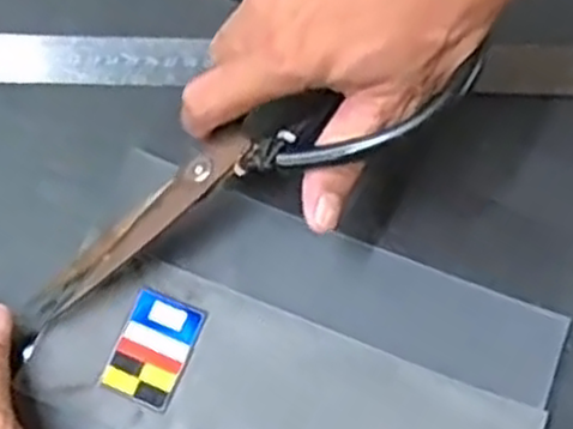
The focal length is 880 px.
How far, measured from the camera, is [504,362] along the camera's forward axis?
0.40m

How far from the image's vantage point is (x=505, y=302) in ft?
1.36

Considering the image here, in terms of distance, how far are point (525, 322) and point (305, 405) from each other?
108mm

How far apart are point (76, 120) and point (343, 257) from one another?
148 millimetres

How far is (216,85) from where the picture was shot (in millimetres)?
360

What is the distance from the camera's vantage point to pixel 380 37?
13.23 inches

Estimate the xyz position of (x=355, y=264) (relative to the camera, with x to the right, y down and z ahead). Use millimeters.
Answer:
(32, 24, 417)

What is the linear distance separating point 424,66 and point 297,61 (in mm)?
49

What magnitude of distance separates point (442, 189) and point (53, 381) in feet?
0.68

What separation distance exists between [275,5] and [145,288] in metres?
0.14

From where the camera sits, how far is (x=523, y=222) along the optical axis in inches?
17.21

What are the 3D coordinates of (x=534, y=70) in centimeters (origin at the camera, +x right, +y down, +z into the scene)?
(12.4, -7.2, 46.5)

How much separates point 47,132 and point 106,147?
32 millimetres

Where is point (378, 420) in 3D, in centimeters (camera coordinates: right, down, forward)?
(4.0, 9.1, 38.8)

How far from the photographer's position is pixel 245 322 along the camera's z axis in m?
0.40

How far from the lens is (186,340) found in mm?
391

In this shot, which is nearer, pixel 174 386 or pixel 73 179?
pixel 174 386

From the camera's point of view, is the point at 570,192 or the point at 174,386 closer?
the point at 174,386

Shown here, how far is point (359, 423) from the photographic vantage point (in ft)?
1.27

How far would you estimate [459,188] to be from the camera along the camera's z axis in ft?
1.44
